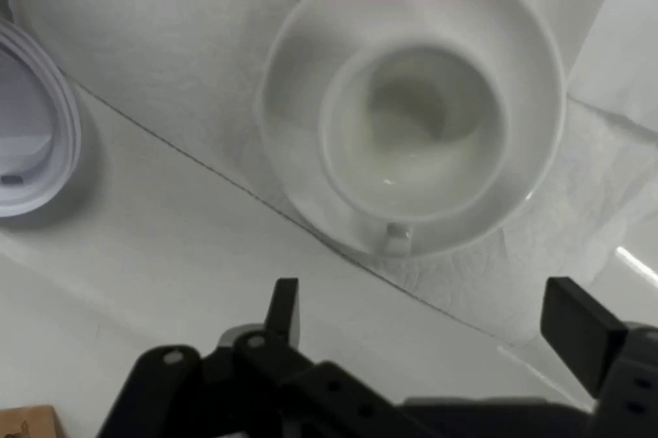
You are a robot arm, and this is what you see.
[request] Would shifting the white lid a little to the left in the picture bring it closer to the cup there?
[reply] no
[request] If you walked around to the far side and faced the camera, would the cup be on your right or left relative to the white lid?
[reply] left
